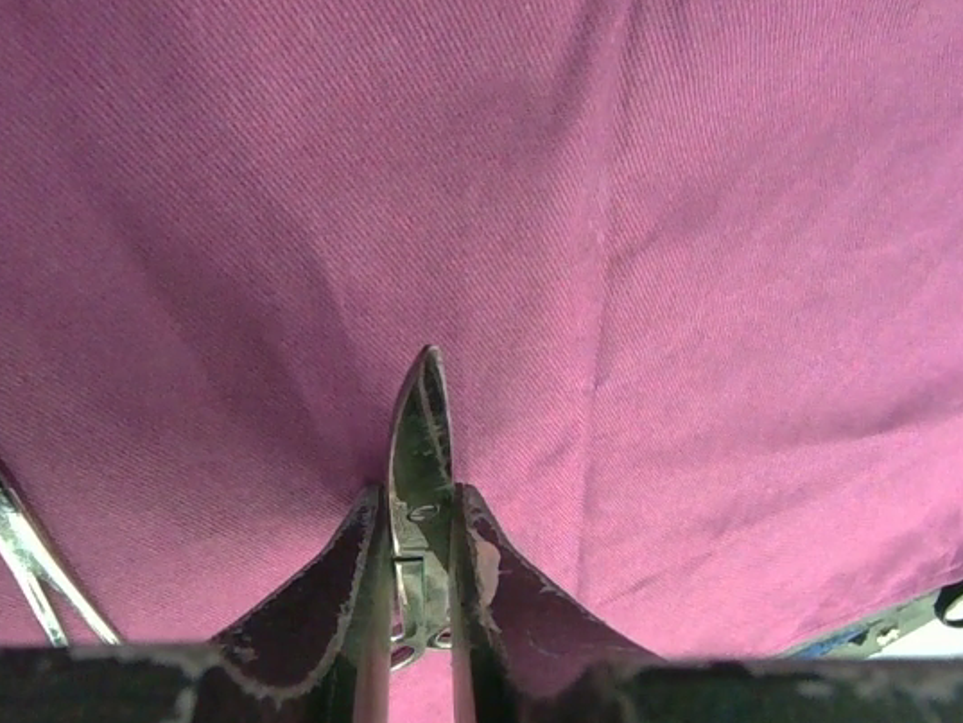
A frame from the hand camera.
(1) The gripper needs to line up with the cloth seen at (737,203); what side-to-side move does that take?
a) left by 5.6 centimetres
b) right by 5.6 centimetres
Solution: b
(2) How far to go forward till I'm level with the cloth seen at (737,203)?
a) 6.9 centimetres
b) 1.5 centimetres
c) 3.2 centimetres
d) 14.8 centimetres
Solution: c
